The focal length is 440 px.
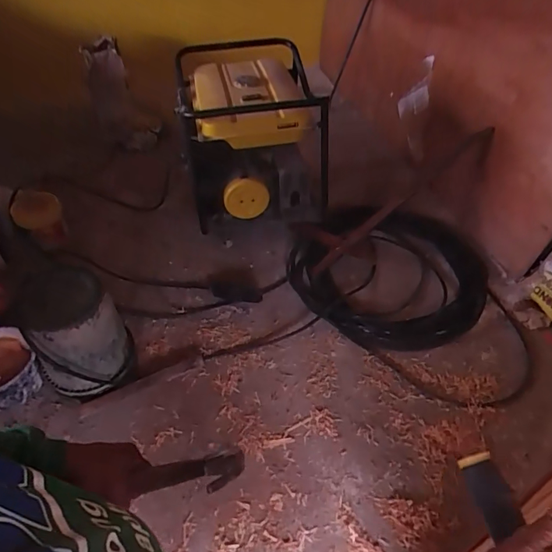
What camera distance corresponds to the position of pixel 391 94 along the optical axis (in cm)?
241.5

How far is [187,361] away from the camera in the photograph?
1.59m

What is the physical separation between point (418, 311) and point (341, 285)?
13.21 inches

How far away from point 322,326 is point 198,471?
1206 millimetres

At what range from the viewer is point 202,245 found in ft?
6.56

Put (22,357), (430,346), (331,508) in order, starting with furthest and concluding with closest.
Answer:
(430,346) > (22,357) > (331,508)

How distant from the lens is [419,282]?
1806mm

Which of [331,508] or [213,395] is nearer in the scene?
[331,508]

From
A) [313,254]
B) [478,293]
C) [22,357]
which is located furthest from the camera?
[313,254]

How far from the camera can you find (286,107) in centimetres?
153.0

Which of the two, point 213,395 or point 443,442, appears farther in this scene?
point 213,395

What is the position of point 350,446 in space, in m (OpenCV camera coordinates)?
(0.238, 0.542, 1.391)

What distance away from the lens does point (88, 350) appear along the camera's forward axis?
1305 mm

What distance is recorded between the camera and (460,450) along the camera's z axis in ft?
4.37

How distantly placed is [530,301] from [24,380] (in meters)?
1.83

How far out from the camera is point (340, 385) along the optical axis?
1.54 meters

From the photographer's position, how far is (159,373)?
1541 millimetres

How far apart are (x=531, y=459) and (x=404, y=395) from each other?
0.39 meters

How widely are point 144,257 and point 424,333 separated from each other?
128.0 centimetres

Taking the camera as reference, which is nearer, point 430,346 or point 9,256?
point 430,346

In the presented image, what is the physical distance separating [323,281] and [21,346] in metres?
1.15

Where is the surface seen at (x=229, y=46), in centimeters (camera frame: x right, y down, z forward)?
(-18.9, -93.7, 178.9)

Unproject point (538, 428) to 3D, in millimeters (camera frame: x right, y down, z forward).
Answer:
(809, 469, 1346)
